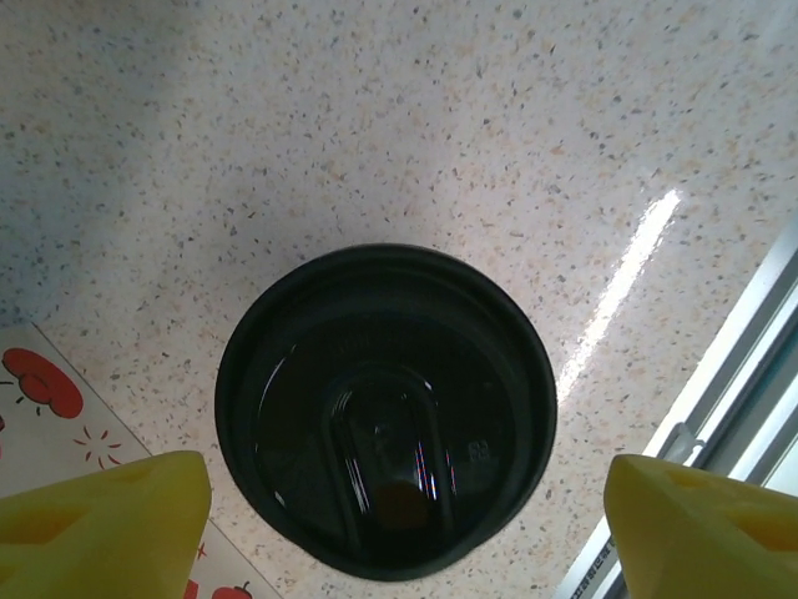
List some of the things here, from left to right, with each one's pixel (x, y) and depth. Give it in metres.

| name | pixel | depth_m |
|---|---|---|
| black plastic bowl | [387, 409] | 0.115 |
| metal window frame | [736, 417] | 0.236 |

